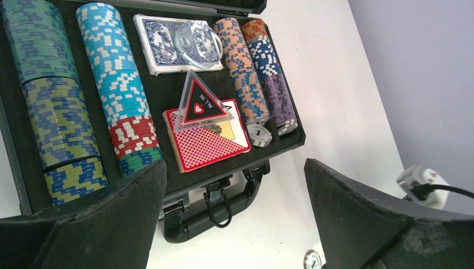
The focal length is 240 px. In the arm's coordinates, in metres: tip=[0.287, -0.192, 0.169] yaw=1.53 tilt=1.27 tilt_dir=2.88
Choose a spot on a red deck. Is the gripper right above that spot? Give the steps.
Red deck: pixel (209, 143)
Where the gripper would land: (155, 188)
Error right in the image ≈ 0.036 m
Error up in the image ≈ 0.045 m
Image right, in the arm's axes = (cos(yaw), sin(yaw)) = (cos(1.53), sin(1.53)) = (0.041, 0.999)
Image up, in the arm's axes = (-sin(yaw), cos(yaw)) = (-0.999, 0.041)
Move = error right × image right + error up × image up = 0.036 × (0.041, 0.999) + 0.045 × (-0.999, 0.041) = (-0.043, 0.038) m
New position = tip + move = (0.287, -0.192) + (-0.043, 0.038) = (0.244, -0.154) m
Distance to move = √((-0.043)² + 0.038²) = 0.057 m
Lined up (within 0.02 m)? 0.057 ≥ 0.02, so no
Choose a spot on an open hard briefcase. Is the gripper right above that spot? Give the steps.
Open hard briefcase: pixel (167, 95)
Where the gripper would land: (155, 188)
Error right in the image ≈ -0.013 m, ignoring height (the point only appears right of the landing spot because of the viewpoint)
Error up in the image ≈ 0.090 m
Image right, in the arm's axes = (cos(yaw), sin(yaw)) = (cos(1.53), sin(1.53)) = (0.041, 0.999)
Image up, in the arm's axes = (-sin(yaw), cos(yaw)) = (-0.999, 0.041)
Move = error right × image right + error up × image up = -0.013 × (0.041, 0.999) + 0.090 × (-0.999, 0.041) = (-0.090, -0.009) m
New position = tip + move = (0.287, -0.192) + (-0.090, -0.009) = (0.197, -0.201) m
Distance to move = √((-0.090)² + (-0.009)²) = 0.090 m
Lined up (within 0.02 m)? 0.090 ≥ 0.02, so no
